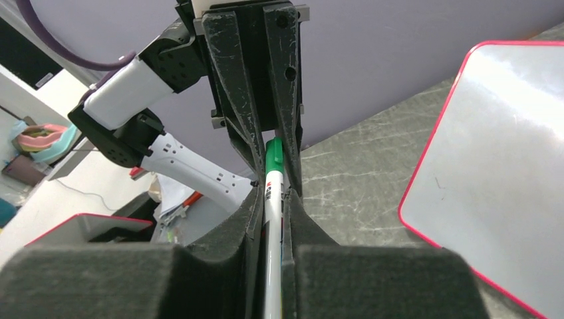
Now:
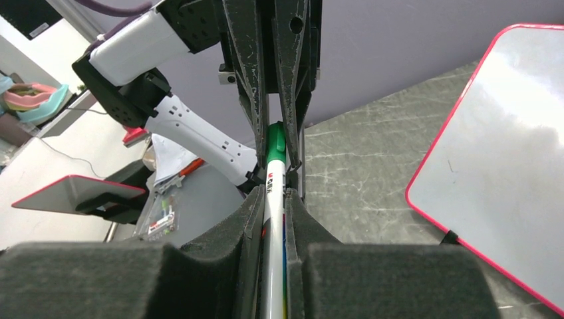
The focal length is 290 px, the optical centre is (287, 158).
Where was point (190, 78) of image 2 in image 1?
[186, 113]
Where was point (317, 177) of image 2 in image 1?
[314, 199]
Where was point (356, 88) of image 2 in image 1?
[346, 108]
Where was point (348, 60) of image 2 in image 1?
[336, 83]
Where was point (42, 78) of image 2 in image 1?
[54, 119]
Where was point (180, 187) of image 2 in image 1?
[184, 217]
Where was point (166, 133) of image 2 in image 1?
[162, 171]
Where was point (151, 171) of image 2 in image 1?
[157, 202]
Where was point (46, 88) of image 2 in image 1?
[57, 127]
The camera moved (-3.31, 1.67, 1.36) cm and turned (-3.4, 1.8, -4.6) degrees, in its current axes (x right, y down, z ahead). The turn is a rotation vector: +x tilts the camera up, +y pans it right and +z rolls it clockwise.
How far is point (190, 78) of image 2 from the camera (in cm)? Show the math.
In image 1: (186, 113)
Lens distortion: small
Without the rotation = (186, 113) rotated by (3.4, -1.8, 4.6) degrees = (179, 86)
Parallax in x = 179 - 190 = -11 px
Pixels from centre = 179 - 287 = -108 px
Depth = (focal length * move right - pixels from centre * move ahead) / parallax = (290 * (-3.31) - (-108) * 1.36) / (-11) = (-959.9 - (-146.88)) / (-11) = -813.02 / (-11) = 73.9 cm
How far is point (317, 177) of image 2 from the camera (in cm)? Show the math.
In image 1: (314, 199)
Lens distortion: small
Without the rotation = (314, 199) rotated by (3.4, -1.8, 4.6) degrees = (302, 183)
Parallax in x = 302 - 317 = -15 px
Pixels from centre = 302 - 287 = 15 px
Depth = (focal length * move right - pixels from centre * move ahead) / parallax = (290 * (-3.31) - 15 * 1.36) / (-15) = (-959.9 - 20.4) / (-15) = -980.3 / (-15) = 65.4 cm
